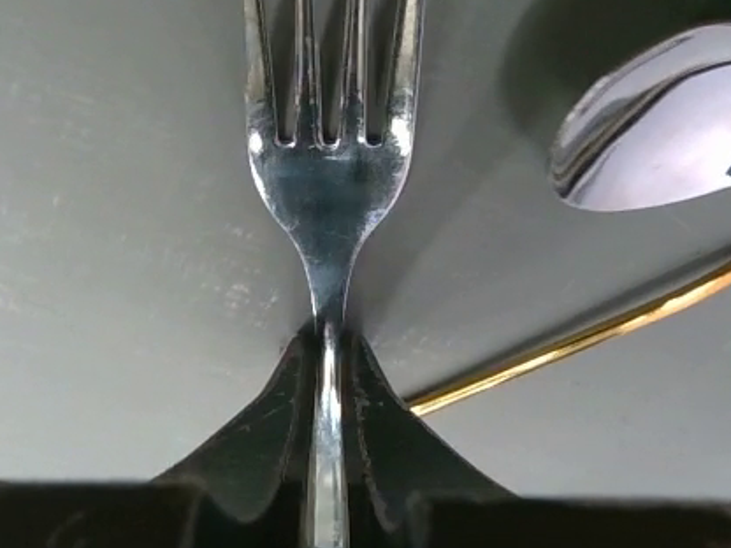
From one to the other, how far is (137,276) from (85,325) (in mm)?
20

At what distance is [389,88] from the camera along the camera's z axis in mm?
103

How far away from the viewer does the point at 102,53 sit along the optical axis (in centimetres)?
9.9

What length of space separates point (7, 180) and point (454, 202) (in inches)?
3.02

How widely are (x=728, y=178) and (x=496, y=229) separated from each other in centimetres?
4.0

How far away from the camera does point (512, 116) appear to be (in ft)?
0.365

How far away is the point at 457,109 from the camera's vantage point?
11.0 centimetres

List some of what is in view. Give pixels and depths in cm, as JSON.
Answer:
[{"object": "gold handle", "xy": [614, 331], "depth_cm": 14.9}, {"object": "silver fork", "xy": [324, 164], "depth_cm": 10.8}]

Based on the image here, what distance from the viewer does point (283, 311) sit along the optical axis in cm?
14.1

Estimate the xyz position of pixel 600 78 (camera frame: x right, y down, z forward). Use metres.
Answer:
(0.037, -0.031, 0.107)

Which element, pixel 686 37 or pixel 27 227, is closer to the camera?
pixel 686 37

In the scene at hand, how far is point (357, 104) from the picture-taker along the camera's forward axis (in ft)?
0.340

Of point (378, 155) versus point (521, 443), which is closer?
point (378, 155)

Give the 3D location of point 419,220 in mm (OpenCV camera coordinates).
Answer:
(10, -10, 126)

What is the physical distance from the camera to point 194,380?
0.509 feet

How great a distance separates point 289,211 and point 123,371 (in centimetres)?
6.5

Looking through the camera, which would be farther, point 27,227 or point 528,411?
point 528,411

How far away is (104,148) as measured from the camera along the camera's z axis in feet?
0.363
